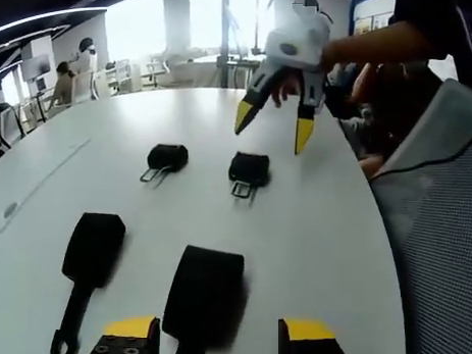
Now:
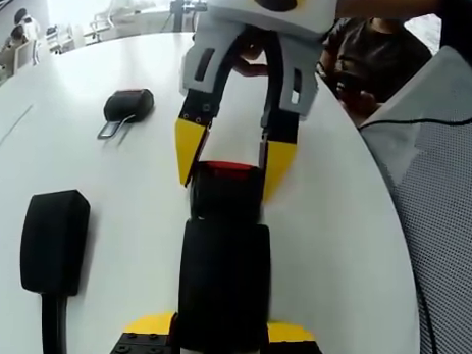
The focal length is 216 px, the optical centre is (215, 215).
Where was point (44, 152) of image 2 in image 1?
[96, 181]
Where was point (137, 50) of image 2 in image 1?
[185, 102]
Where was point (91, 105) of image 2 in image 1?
[139, 148]
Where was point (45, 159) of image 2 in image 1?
[97, 187]
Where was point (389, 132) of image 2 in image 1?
[399, 183]
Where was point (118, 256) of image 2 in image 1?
[139, 267]
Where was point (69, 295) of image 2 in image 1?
[96, 287]
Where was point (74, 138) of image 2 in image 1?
[123, 175]
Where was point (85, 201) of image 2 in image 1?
[122, 224]
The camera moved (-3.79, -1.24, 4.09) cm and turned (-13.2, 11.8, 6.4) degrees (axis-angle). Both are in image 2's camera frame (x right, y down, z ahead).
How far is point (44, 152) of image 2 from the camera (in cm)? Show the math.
Same point in image 1: (96, 181)
Lens distortion: too large to triangulate
Depth ≈ 18.5 cm
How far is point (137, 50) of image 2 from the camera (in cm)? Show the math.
Same point in image 1: (185, 102)
Lens distortion: too large to triangulate
Depth ≈ 36.4 cm
